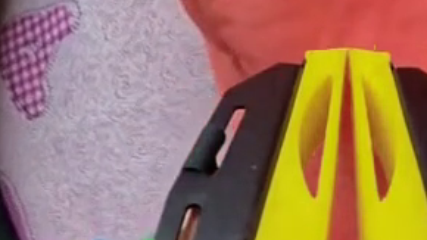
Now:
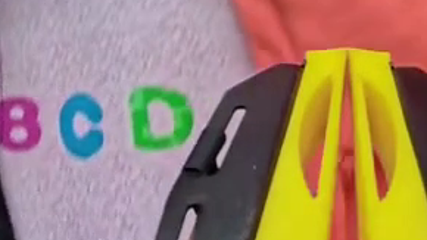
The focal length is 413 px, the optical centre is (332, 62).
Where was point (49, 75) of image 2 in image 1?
[70, 224]
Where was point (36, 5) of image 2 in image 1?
[41, 158]
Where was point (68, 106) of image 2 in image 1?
out of view
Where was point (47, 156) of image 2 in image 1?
out of view
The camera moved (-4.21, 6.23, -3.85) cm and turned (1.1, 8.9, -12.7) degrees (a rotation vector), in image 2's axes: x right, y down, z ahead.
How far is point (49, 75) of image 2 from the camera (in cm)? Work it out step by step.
In image 1: (70, 224)
Lens distortion: too large to triangulate
Estimated depth: about 24.3 cm
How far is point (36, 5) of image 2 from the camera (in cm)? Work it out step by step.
In image 1: (41, 158)
Lens distortion: too large to triangulate
Estimated depth: about 24.8 cm
